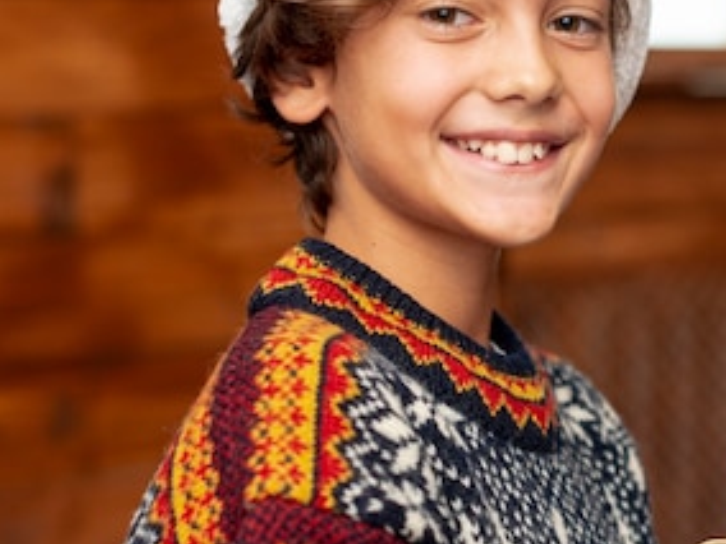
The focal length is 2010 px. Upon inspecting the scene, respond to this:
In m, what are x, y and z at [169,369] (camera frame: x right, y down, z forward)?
(-0.22, 0.11, 2.36)

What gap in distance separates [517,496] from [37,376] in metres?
1.33

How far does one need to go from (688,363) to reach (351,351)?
187 cm

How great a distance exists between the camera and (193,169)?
2365mm

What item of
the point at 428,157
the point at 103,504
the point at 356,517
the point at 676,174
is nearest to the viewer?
the point at 356,517

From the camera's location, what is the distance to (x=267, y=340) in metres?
0.98

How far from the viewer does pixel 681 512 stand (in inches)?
109

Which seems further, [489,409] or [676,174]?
[676,174]

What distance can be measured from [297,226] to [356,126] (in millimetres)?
1348

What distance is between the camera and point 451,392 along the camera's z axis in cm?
103

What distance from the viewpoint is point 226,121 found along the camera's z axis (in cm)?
236

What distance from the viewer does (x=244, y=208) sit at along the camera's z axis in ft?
7.86

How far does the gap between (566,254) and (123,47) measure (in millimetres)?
697

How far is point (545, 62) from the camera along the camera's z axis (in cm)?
103

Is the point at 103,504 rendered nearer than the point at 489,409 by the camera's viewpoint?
No

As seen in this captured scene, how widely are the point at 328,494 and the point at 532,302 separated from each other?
1.77 meters

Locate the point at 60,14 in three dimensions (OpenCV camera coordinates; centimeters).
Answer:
(-34, -29, 226)

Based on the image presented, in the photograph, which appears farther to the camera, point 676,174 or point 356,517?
point 676,174

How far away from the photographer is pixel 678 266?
278cm

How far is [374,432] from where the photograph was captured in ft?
3.05

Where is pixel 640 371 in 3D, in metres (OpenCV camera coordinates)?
(0.38, 0.14, 2.75)

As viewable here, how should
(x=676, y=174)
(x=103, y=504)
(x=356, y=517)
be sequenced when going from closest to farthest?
(x=356, y=517), (x=103, y=504), (x=676, y=174)

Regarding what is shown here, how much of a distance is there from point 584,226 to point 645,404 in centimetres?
27
